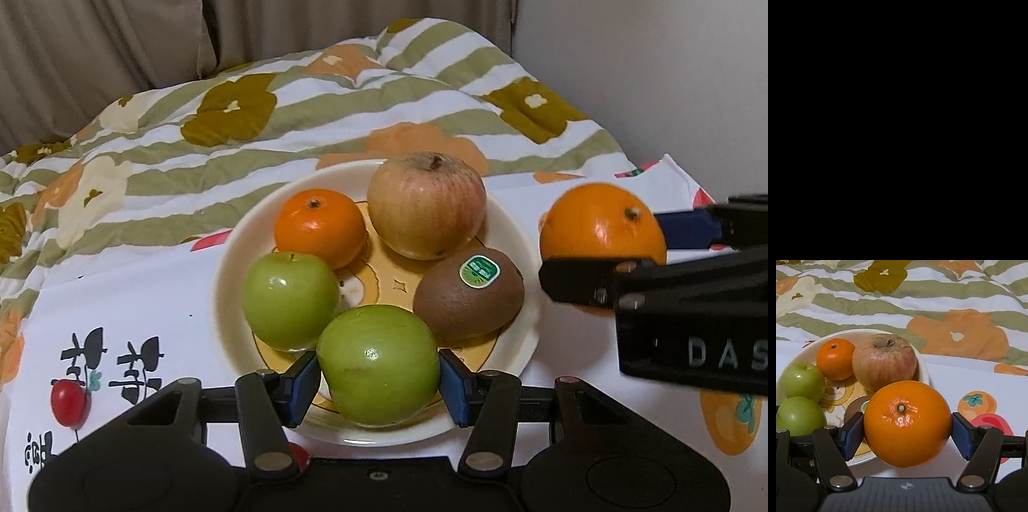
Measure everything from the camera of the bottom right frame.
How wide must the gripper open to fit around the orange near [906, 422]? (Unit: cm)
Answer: Around 5.0 cm across.
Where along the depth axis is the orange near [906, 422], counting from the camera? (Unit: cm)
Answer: That's 11.5 cm.
